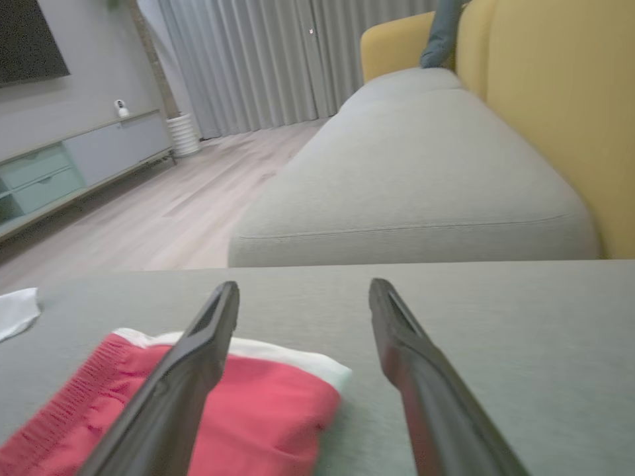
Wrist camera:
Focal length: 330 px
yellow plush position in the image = no yellow plush in this image
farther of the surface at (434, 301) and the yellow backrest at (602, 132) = yellow backrest at (602, 132)
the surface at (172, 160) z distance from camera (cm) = 315
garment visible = yes
